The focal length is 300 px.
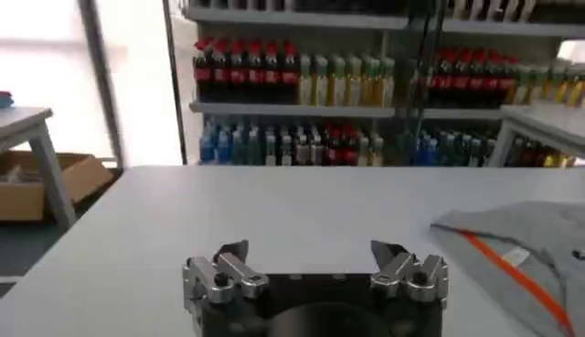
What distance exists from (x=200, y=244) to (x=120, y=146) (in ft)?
6.24

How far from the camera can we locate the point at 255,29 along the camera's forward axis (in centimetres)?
145.6

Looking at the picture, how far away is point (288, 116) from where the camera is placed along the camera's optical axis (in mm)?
1547

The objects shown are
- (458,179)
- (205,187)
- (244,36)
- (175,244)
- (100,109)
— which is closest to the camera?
(175,244)

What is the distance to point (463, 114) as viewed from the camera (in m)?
1.36

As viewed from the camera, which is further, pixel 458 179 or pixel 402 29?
pixel 402 29

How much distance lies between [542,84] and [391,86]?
0.70m

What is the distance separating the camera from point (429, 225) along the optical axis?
1.446 ft

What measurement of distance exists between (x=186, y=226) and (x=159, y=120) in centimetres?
173.3

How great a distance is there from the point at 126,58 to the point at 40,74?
538 mm

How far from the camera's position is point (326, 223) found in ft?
1.42

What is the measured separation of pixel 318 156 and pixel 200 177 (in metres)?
0.91

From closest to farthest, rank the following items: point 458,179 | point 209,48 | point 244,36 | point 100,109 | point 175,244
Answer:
point 175,244
point 458,179
point 209,48
point 244,36
point 100,109

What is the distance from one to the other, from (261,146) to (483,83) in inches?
40.33

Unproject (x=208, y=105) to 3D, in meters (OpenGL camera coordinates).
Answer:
(-0.352, 0.278, -1.256)

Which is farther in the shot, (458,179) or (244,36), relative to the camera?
(244,36)

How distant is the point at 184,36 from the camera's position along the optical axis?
148.3 centimetres

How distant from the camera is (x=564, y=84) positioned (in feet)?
4.46

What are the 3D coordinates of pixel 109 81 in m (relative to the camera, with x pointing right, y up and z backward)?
(-1.108, 0.544, -1.802)

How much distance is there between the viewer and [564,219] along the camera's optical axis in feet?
1.40

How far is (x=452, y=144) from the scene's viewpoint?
141.6cm

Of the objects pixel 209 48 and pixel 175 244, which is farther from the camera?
pixel 209 48

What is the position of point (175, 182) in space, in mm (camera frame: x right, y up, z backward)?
(-204, -17, -520)
